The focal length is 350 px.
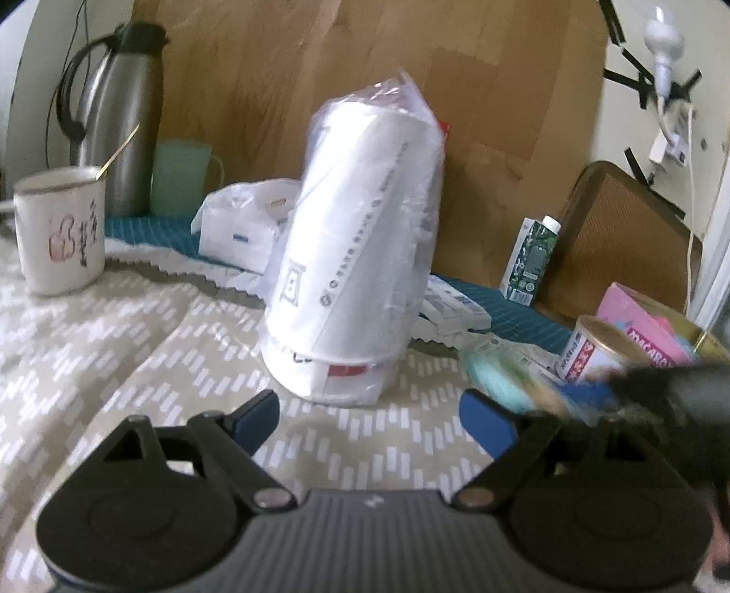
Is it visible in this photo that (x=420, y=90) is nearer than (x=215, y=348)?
No

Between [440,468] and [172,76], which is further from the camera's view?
[172,76]

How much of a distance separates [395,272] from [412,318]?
0.04 metres

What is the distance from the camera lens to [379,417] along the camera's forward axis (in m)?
0.18

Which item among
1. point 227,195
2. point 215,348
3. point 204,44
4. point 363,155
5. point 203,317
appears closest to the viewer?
point 363,155

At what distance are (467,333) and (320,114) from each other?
0.23 m

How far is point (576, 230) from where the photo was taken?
46.9 cm

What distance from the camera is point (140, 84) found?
30.0cm

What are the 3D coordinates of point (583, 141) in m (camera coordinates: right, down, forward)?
(0.335, -0.245, 0.413)

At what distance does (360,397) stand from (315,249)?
8.5cm

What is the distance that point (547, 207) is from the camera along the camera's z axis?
467 mm

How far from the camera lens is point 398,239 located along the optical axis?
161 mm

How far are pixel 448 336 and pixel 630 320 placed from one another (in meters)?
0.28

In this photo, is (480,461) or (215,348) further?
(215,348)

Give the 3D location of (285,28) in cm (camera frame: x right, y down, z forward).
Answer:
(-11.4, -38.1, 36.8)

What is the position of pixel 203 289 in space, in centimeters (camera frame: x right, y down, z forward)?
(-12.8, -0.7, 25.3)

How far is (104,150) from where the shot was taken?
0.30 m

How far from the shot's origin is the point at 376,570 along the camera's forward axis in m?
0.04

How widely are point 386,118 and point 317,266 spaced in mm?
76

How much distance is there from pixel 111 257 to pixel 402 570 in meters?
0.34

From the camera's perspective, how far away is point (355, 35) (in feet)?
1.23

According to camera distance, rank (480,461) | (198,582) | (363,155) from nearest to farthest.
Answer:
1. (198,582)
2. (363,155)
3. (480,461)

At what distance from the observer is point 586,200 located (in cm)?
44.9
